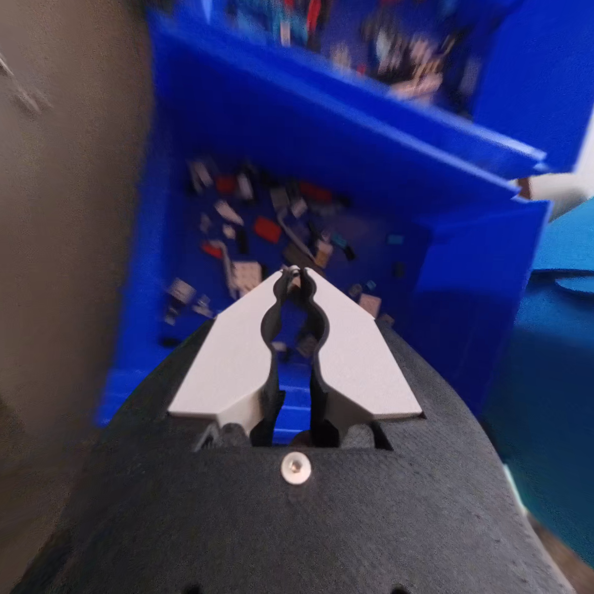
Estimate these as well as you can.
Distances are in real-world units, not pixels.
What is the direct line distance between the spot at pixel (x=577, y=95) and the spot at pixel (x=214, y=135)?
28 centimetres
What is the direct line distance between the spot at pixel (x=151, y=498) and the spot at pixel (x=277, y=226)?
22 centimetres
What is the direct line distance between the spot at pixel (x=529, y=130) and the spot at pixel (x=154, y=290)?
34 centimetres
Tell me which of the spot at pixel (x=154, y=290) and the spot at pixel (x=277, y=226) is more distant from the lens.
The spot at pixel (x=277, y=226)
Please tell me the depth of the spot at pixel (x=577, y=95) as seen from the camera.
19 centimetres
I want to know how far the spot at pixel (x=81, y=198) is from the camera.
21 centimetres
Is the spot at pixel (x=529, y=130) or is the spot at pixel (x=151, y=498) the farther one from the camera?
The spot at pixel (x=529, y=130)
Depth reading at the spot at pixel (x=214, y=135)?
19 centimetres
